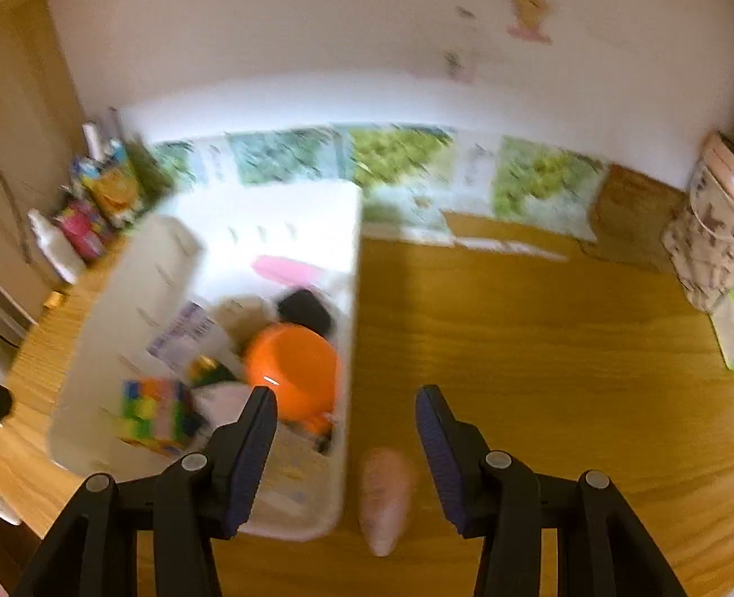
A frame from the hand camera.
Question: Can you estimate how far the surface at (x=471, y=386) is from the surface at (x=213, y=404)?
A) 0.112 m
B) 0.220 m
C) 0.432 m
Answer: B

Question: I want to know how far the surface at (x=471, y=386) is from the camera.
A) 0.297 m
B) 0.914 m
C) 0.521 m
Answer: A

Question: Can you tell how much farther the camera is from the surface at (x=498, y=112) than from the surface at (x=213, y=404)?
A) 0.111 m
B) 0.489 m
C) 0.233 m
D) 1.025 m
Answer: A

Question: the depth at the surface at (x=375, y=62)?
A) 0.152 m
B) 0.328 m
Answer: B

